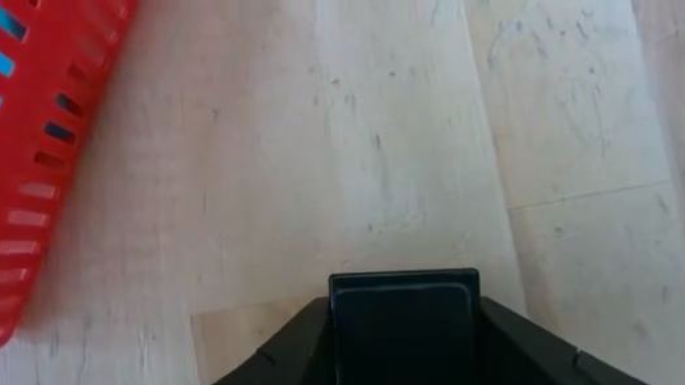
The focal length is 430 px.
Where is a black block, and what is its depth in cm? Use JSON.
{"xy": [405, 354], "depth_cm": 8.8}
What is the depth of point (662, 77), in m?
0.109
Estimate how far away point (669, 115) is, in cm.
10.9
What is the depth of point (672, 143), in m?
0.108
